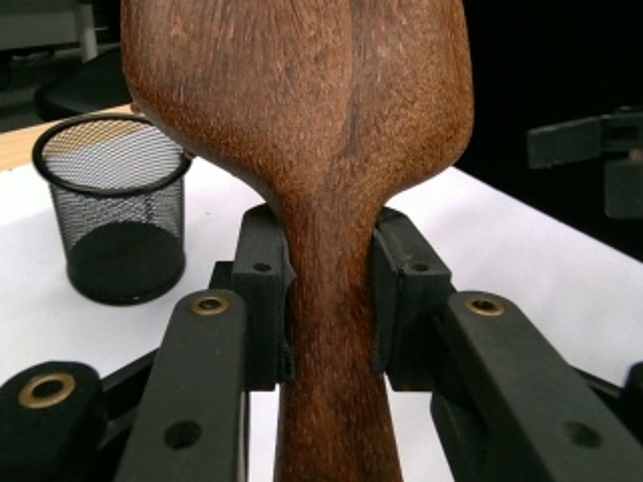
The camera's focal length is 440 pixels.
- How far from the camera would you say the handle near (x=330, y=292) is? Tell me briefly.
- It's roughly 8.9 cm from the lens.
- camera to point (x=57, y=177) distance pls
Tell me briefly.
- Roughly 22.3 cm from the viewpoint.
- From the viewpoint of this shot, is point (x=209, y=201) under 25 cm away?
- No
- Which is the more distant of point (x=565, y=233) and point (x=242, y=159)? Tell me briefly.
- Point (x=565, y=233).
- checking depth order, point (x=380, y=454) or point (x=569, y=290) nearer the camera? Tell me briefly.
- Point (x=380, y=454) is in front.
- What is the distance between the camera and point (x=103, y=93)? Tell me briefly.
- It's roughly 93.9 cm from the lens.
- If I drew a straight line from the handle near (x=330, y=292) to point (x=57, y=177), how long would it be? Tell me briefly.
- Straight line: 20.1 cm.
